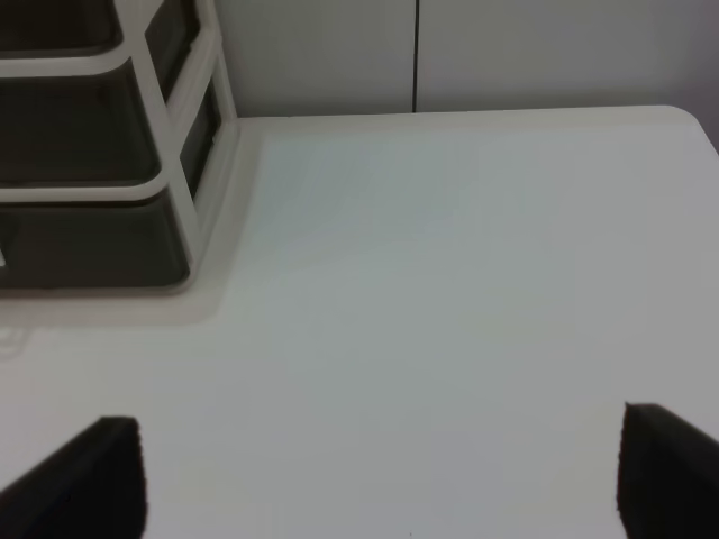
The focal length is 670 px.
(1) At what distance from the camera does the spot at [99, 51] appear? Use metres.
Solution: 0.398 m.
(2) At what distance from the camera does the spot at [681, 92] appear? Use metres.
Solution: 0.720 m.
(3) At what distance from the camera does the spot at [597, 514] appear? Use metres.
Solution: 0.384 m.
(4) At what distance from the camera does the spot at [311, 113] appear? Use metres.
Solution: 0.733 m.
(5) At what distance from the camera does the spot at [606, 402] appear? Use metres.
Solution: 0.436 m.
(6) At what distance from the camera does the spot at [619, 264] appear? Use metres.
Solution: 0.523 m.
